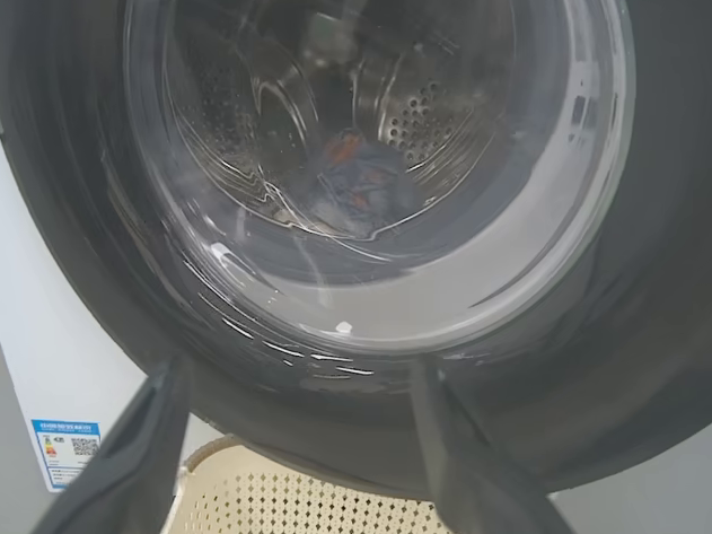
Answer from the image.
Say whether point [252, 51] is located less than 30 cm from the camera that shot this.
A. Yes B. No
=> B
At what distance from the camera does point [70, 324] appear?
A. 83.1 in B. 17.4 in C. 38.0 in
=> B
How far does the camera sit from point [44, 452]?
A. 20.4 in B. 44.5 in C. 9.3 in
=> A
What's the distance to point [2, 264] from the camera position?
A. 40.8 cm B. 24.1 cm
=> A
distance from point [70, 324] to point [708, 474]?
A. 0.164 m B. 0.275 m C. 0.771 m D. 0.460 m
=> C
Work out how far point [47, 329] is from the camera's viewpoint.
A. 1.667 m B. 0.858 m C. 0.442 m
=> C
